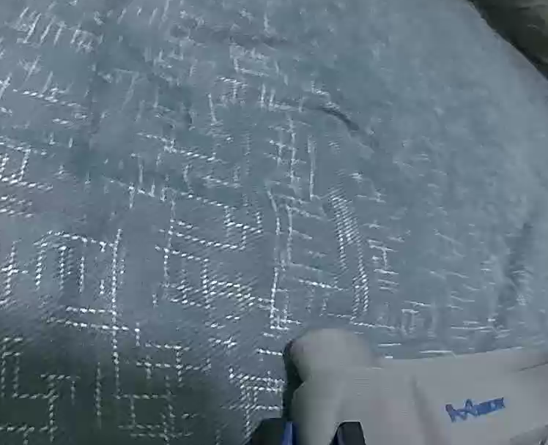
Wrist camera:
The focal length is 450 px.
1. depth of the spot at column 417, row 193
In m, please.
0.207 m
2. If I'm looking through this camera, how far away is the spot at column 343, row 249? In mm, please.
153 mm
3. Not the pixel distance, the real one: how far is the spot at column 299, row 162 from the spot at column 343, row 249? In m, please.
0.036 m
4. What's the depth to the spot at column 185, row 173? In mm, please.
127 mm
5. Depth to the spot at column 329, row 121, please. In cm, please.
18.8 cm
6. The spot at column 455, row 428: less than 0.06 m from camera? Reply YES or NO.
NO
